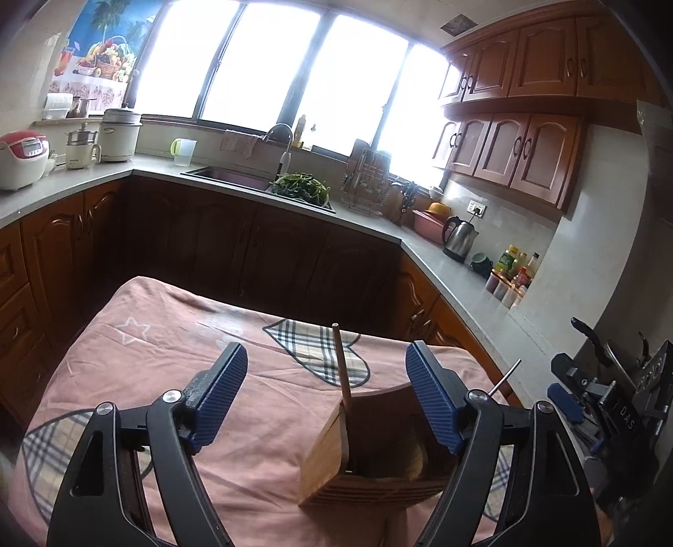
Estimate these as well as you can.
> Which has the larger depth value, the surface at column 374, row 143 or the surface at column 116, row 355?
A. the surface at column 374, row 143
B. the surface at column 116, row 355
A
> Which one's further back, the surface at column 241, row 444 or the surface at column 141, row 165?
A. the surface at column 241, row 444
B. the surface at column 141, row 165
B
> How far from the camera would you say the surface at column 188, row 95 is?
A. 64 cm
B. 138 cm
B
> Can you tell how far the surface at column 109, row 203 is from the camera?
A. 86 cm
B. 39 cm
A
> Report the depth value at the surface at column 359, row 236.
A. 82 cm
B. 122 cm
B
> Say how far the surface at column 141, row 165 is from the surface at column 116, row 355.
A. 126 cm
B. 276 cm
A
